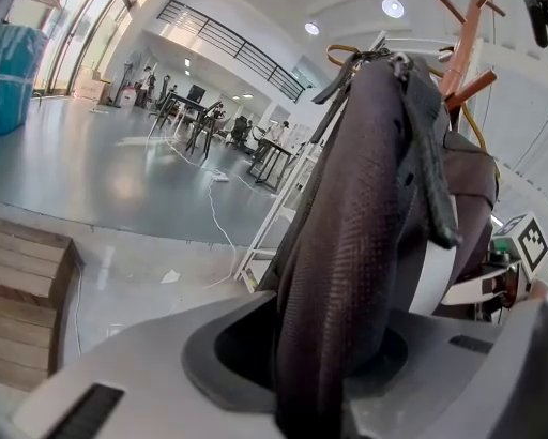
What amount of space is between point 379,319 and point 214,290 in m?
1.18

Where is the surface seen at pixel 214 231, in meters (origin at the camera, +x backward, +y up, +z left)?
(-1.105, -0.087, 0.416)

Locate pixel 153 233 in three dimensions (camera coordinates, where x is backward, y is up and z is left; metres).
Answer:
(-0.810, -0.084, 0.681)

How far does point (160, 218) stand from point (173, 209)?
0.560 ft

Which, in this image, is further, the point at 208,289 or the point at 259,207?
the point at 259,207

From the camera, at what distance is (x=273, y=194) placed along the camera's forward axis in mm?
2605

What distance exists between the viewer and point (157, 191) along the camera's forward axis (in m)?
1.16

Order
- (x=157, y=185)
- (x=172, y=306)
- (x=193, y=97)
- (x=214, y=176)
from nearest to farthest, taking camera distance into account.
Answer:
(x=172, y=306), (x=157, y=185), (x=214, y=176), (x=193, y=97)

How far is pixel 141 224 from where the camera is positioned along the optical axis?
0.82 m

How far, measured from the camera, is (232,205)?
62.69 inches

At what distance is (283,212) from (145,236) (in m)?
0.81

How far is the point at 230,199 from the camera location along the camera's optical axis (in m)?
1.67

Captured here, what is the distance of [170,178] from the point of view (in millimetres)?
1429

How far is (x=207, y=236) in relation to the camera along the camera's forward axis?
3.387ft

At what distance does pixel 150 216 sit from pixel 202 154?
205.5cm

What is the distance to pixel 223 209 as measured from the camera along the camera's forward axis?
1432 millimetres

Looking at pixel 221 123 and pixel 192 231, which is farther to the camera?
pixel 221 123
